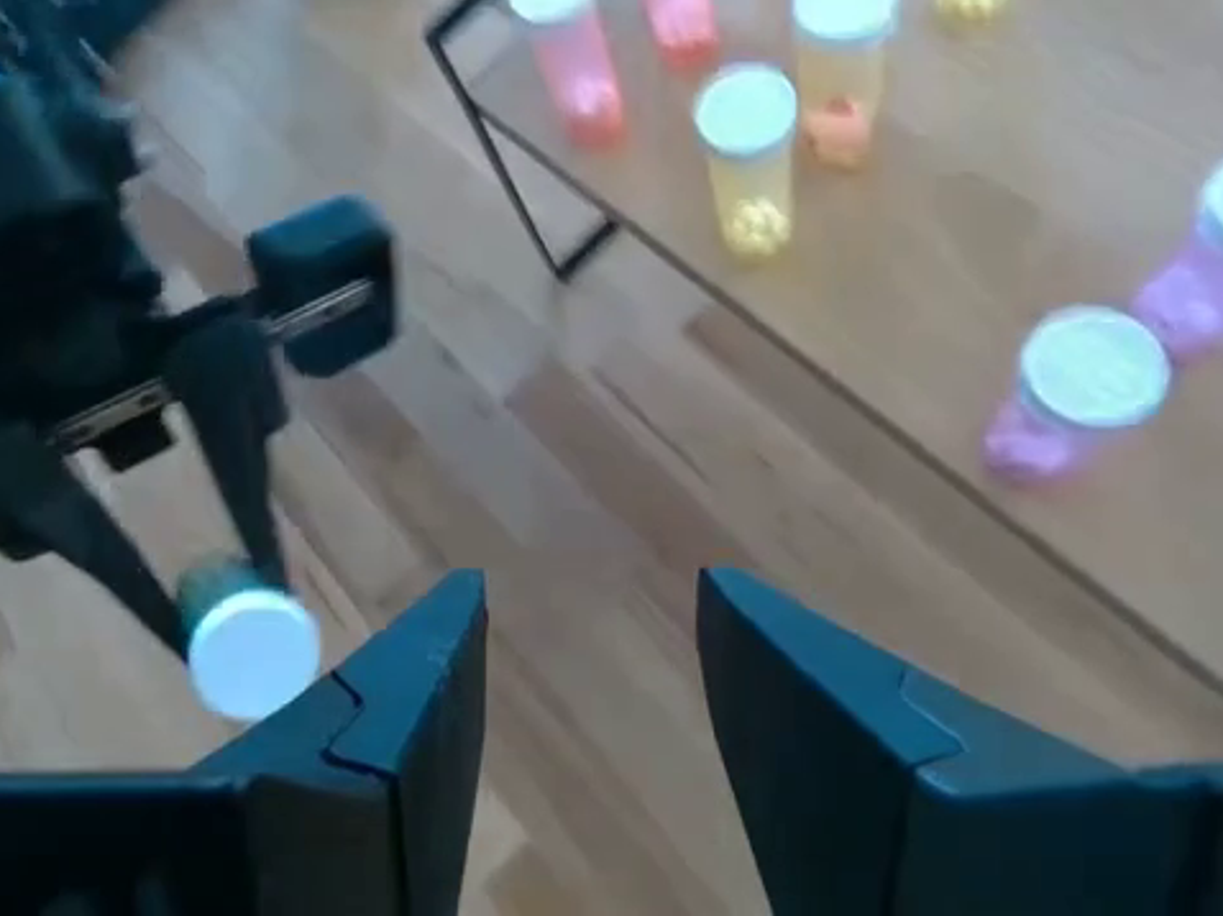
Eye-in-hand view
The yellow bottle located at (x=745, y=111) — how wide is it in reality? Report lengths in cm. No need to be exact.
2 cm
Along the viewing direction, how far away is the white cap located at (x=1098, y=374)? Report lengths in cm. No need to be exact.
17 cm
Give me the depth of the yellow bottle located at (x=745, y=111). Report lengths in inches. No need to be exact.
9 in
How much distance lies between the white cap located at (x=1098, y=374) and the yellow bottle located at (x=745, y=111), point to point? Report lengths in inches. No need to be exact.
4 in
